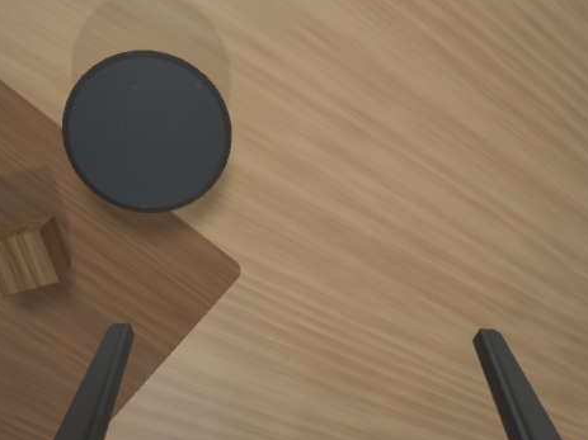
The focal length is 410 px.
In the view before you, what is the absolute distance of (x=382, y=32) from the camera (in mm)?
259

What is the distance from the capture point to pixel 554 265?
0.353m

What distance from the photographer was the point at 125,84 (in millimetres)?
197

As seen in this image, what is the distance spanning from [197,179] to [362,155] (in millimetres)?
117

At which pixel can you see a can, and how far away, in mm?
(146, 131), 206 mm

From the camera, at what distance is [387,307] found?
32.0 cm

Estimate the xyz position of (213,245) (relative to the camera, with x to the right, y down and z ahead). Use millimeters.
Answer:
(-53, 16, 269)

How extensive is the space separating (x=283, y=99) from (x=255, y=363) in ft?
0.611

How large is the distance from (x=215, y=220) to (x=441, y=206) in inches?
6.49

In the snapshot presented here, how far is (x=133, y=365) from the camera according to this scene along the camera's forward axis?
0.913 feet

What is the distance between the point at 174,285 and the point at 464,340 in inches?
9.33

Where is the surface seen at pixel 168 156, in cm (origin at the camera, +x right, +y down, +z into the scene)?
(-6.6, -3.4, 21.2)

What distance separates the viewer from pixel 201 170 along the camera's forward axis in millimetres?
219

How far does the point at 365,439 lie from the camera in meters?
0.351

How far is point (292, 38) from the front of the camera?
0.805 ft
